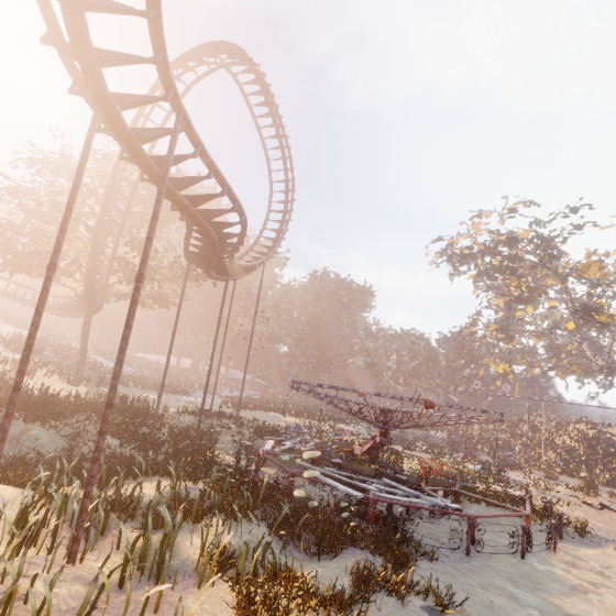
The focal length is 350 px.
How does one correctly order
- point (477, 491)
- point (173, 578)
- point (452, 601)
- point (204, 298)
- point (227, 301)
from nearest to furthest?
1. point (173, 578)
2. point (452, 601)
3. point (477, 491)
4. point (204, 298)
5. point (227, 301)

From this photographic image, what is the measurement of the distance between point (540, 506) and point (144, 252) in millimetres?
20204

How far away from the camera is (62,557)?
629cm

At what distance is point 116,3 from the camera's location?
6004 millimetres

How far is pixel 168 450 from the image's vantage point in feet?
52.9

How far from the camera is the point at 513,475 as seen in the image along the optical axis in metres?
26.9

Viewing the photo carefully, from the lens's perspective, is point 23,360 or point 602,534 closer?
point 23,360

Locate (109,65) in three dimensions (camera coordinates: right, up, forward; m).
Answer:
(-3.76, 4.57, 6.58)

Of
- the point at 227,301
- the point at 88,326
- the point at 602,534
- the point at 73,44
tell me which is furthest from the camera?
the point at 227,301

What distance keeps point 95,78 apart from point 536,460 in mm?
42242

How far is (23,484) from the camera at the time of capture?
8911 millimetres

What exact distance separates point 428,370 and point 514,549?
230 ft

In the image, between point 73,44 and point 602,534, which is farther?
point 602,534

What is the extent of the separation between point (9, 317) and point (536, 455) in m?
66.3

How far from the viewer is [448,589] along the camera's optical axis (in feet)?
25.7

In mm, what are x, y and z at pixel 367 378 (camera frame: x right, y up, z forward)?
(10264, -12452, 61531)

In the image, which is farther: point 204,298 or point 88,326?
point 204,298

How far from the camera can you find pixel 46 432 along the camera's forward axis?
13106mm

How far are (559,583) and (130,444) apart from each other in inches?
616

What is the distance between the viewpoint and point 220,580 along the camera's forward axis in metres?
7.12

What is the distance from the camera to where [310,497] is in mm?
11905

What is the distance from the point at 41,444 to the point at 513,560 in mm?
16353

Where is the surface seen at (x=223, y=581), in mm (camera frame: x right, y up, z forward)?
(-1727, -5579, 6944)
